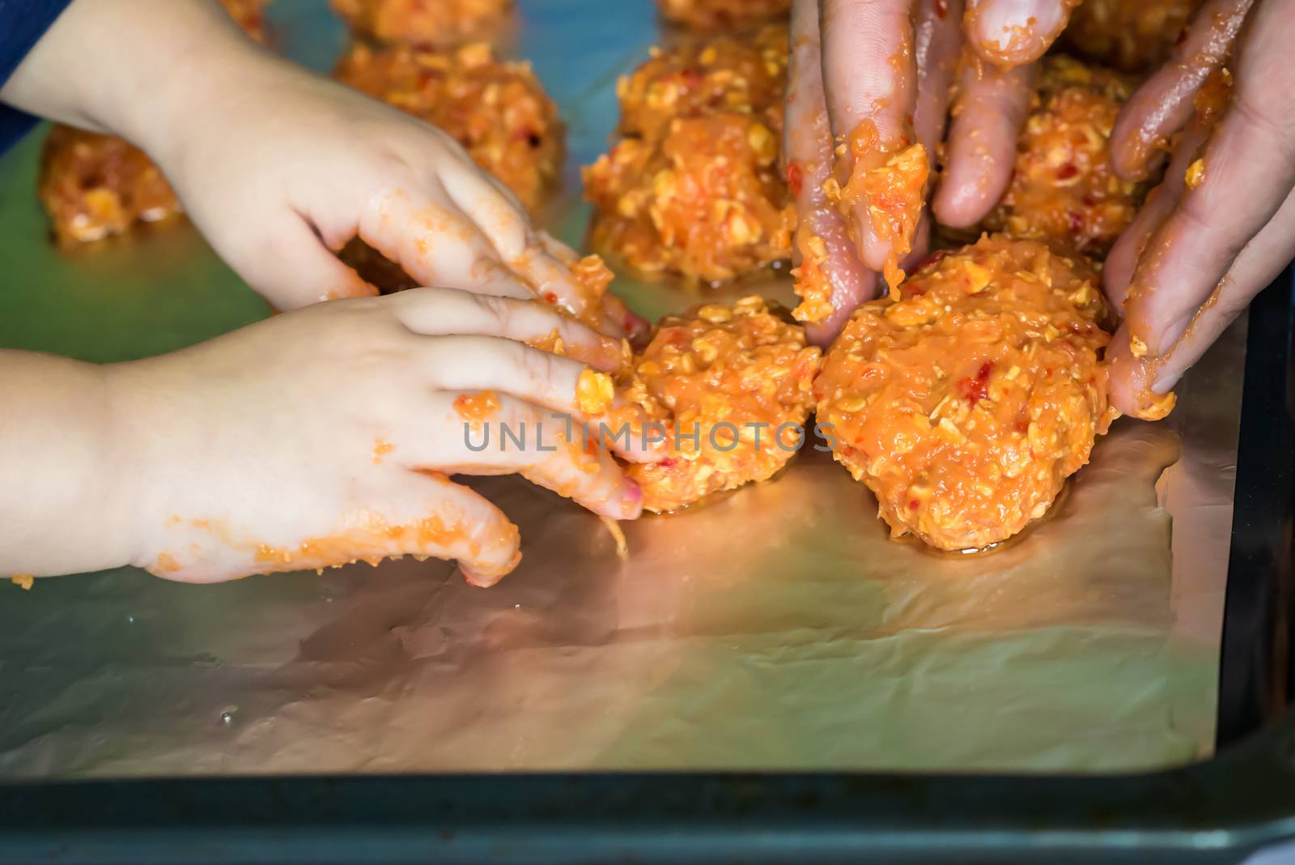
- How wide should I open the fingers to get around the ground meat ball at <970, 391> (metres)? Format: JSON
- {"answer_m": 0.063}
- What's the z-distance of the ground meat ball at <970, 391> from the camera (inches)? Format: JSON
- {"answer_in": 14.6}
